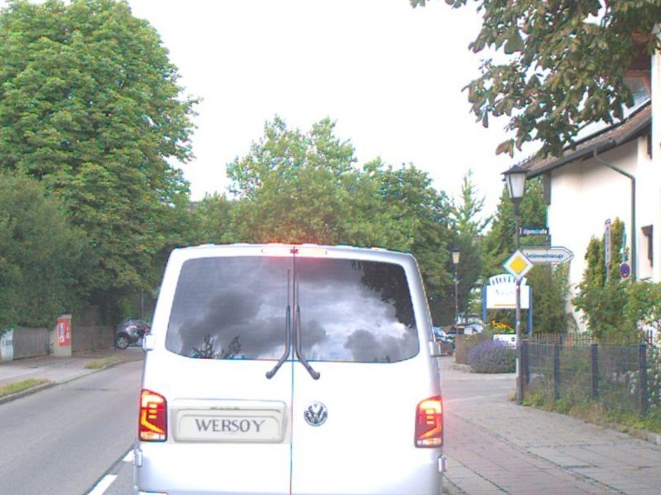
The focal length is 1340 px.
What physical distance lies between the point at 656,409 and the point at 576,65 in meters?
9.18

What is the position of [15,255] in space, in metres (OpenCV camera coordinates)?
(-9.68, 0.22, 40.85)

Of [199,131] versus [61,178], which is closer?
[61,178]

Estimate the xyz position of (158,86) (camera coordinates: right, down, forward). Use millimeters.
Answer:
(-7503, -6687, 58641)

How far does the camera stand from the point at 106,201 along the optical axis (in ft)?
175

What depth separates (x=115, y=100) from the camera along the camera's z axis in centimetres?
5476

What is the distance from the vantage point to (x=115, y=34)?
56.7m

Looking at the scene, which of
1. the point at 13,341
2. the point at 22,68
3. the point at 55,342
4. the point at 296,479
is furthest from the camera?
the point at 22,68

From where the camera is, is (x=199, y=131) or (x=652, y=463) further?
(x=199, y=131)

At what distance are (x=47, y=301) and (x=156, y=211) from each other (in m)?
8.54

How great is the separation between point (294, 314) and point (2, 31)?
178 feet

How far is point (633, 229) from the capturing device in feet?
144

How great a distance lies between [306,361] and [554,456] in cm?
847

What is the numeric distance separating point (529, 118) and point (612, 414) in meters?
9.09

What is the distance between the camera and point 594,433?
59.2 feet

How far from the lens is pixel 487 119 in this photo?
1155 centimetres

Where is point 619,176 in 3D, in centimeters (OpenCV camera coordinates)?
(954, -223, 4515)

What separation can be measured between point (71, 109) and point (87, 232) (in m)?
4.78

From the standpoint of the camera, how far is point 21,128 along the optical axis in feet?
174

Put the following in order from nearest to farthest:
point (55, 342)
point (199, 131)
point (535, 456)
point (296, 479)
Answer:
point (296, 479), point (535, 456), point (55, 342), point (199, 131)

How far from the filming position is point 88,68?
54463mm

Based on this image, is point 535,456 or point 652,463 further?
point 535,456

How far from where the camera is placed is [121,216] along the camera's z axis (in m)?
53.3
